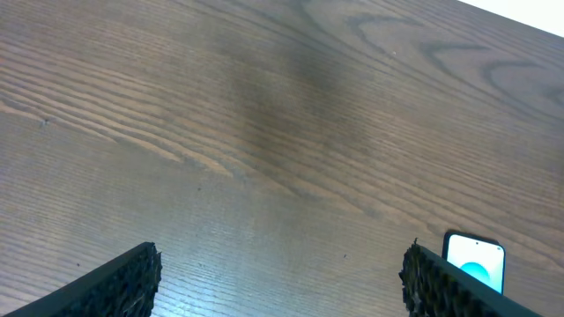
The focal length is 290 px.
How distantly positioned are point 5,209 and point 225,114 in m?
0.248

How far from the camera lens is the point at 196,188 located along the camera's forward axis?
1.062 ft

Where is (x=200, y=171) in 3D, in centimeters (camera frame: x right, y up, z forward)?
(-9.6, -1.4, 32.8)

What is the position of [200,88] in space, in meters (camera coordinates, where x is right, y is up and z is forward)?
(-0.102, 0.086, 0.350)

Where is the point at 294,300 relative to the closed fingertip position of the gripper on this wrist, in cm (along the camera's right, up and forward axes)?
(1.3, -12.2, 21.7)

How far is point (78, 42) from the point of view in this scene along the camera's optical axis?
0.342 metres

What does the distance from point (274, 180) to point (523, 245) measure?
32.9 cm

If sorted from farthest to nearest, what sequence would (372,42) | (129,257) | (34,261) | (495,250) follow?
(372,42)
(495,250)
(34,261)
(129,257)

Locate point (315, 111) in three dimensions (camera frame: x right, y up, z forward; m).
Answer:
(0.039, 0.060, 0.363)

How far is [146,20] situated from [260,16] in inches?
5.71

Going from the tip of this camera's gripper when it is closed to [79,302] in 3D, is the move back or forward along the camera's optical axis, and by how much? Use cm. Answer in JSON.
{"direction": "back", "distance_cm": 3.5}

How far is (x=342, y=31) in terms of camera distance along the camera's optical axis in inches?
15.52

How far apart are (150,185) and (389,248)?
0.937 feet

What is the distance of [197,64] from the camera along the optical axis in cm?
35.6

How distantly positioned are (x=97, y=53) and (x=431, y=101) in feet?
1.416

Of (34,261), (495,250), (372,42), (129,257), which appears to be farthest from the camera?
(372,42)

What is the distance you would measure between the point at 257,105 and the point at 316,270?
0.207 meters

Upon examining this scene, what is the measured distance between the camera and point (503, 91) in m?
0.408

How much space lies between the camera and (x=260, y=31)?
14.87 inches

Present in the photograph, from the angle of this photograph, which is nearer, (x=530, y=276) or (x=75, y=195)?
(x=75, y=195)

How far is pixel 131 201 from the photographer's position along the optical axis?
0.312 metres

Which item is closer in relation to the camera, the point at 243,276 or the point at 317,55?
the point at 243,276

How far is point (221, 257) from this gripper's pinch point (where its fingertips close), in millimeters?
239

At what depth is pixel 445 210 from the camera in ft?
1.171

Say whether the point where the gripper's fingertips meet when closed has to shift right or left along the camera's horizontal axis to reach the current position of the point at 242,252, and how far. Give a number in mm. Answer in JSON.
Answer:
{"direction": "left", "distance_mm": 44}

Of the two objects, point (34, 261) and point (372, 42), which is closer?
point (34, 261)

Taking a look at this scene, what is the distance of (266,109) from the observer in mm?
355
